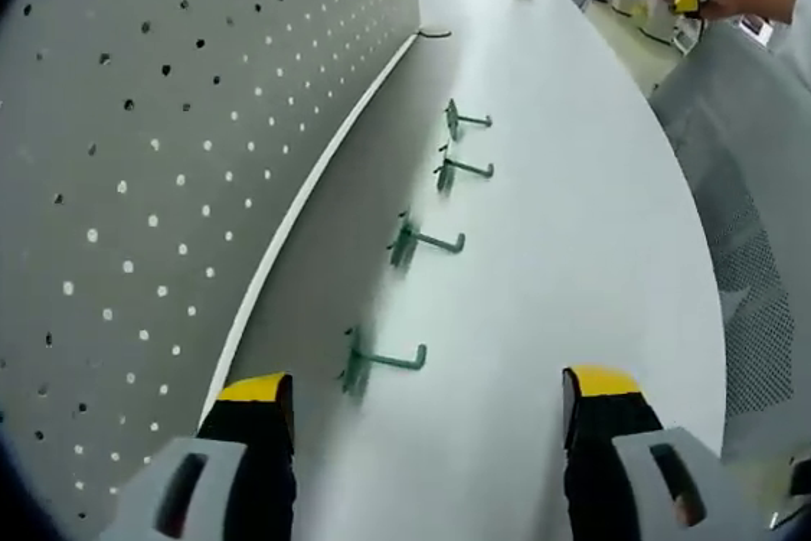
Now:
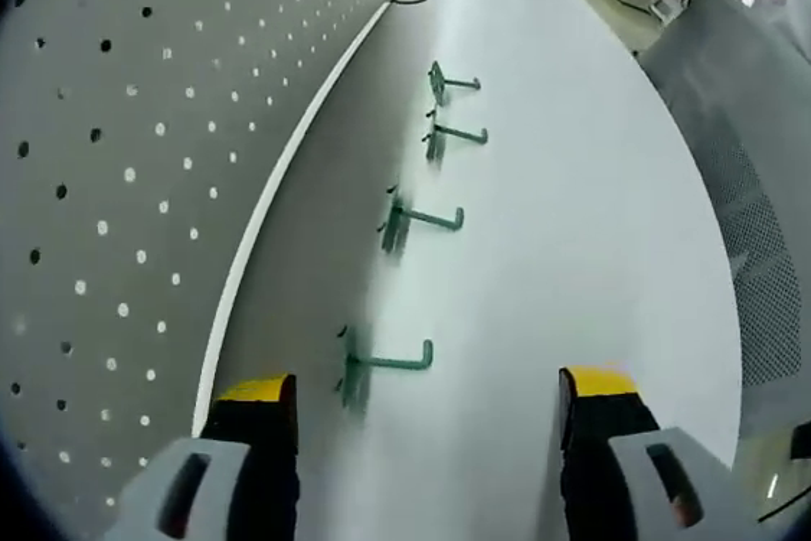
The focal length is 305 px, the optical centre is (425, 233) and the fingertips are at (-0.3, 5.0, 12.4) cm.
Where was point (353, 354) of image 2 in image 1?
[356, 349]
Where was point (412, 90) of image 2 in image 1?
[430, 123]
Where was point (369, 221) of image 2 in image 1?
[380, 239]
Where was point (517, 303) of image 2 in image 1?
[508, 320]
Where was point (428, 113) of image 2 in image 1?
[441, 147]
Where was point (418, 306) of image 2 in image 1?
[420, 317]
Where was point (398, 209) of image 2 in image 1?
[407, 232]
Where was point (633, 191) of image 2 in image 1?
[627, 224]
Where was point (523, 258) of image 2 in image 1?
[517, 281]
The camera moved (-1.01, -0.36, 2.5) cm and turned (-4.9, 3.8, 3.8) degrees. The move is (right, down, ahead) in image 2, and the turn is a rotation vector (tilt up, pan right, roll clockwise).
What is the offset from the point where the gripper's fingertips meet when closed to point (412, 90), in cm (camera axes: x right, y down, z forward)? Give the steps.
In image 1: (430, 123)
Lens distortion: too large to triangulate
Depth by eye ≈ 24.6 cm
Right of the camera ≈ -1.1 cm
Down from the camera ≈ -12.5 cm
Offset = (right, down, depth) − fingertips = (-1.1, -12.5, 24.6) − (-0.3, 5.0, 12.4) = (-0.8, -17.5, 12.2) cm
Would the fingertips close on that exact spot? no
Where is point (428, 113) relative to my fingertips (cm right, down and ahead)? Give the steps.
In image 1: (441, 147)
Lens distortion: small
Without the rotation = (441, 147) rotated by (4.9, -3.8, -3.8) degrees = (414, 118)
Shift in x = 414 − 428 = -14 px
Pixels from centre = 414 − 425 = -11 px
Depth = (focal length × move right − pixels from centre × move ahead) ÷ shift = (305 × (-1.01) − (-11) × 2.5) ÷ (-14) = (-308.05 − (-27.5)) ÷ (-14) = -280.55 ÷ (-14) = 20.0 cm
Right of the camera ≈ 0.2 cm
Down from the camera ≈ -8.3 cm
Offset = (right, down, depth) − fingertips = (0.2, -8.3, 20.0) − (-0.3, 5.0, 12.4) = (0.5, -13.3, 7.6) cm
Would the fingertips close on that exact spot? no
